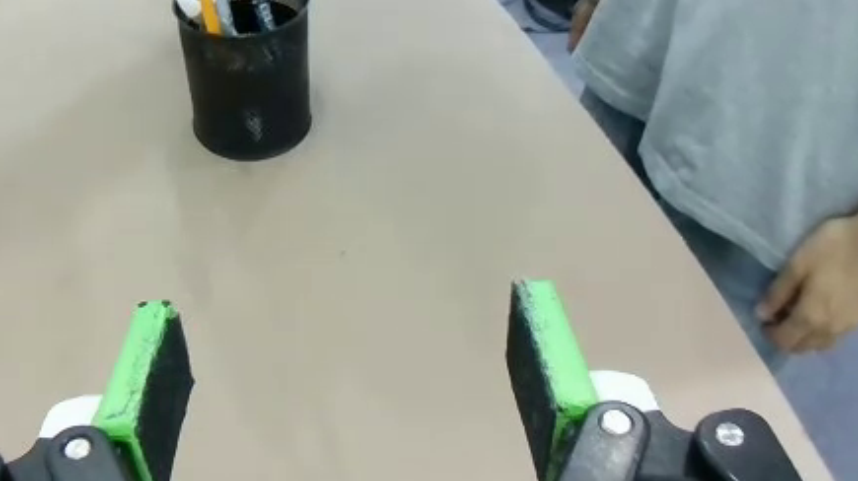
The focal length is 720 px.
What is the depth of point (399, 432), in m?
0.326
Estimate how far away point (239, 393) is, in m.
0.340
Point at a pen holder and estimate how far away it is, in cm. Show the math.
Pixel: (249, 77)
Edges: (187, 63), (307, 61)
Apparent span = √((307 - 187)² + (63 - 61)²) = 120 px
True span ≈ 7.1 cm
Depth = focal length × true span / apparent span = 720 × 7.1 / 120 = 42.6 cm
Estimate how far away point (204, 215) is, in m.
0.419
